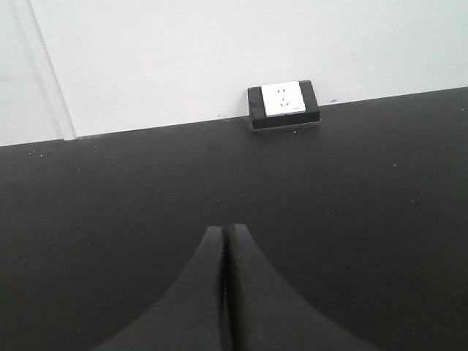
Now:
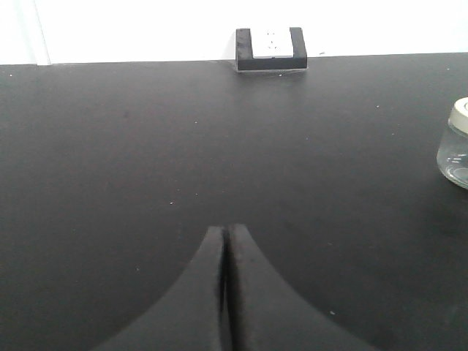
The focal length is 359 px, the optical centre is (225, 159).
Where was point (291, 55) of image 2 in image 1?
[303, 110]
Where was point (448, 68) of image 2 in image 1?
[462, 108]
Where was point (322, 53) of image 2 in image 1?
[333, 101]
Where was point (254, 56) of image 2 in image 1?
[267, 115]
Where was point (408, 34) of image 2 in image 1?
[418, 75]
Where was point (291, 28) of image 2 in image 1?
[300, 83]
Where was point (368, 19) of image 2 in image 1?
[376, 65]
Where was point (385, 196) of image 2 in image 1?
[412, 281]
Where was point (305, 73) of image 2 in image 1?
[318, 127]
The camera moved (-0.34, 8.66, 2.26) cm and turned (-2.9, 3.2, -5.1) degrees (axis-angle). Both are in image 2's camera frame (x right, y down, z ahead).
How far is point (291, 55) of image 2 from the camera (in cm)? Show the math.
In image 1: (303, 110)
Lens distortion: small
With the camera's turn undone = (303, 110) rotated by (2.9, -3.2, 5.1) degrees = (288, 98)
Disparity in y = 98 - 55 = 43 px
Pixels from centre = 98 - 159 = -61 px
Depth = (focal length · move down - pixels from centre · move ahead) / disparity = (359 · 8.66 - (-61) · 2.26) / 43 = (3108.94 - (-137.86)) / 43 = 3246.8 / 43 = 75.5 cm
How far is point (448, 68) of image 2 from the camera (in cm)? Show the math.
In image 1: (462, 108)
Lens distortion: small
With the camera's turn undone = (462, 108) rotated by (2.9, -3.2, 5.1) degrees = (440, 111)
Disparity in y = 111 - 68 = 43 px
Pixels from centre = 111 - 159 = -48 px
Depth = (focal length · move down - pixels from centre · move ahead) / disparity = (359 · 8.66 - (-48) · 2.26) / 43 = (3108.94 - (-108.48)) / 43 = 3217.42 / 43 = 74.8 cm
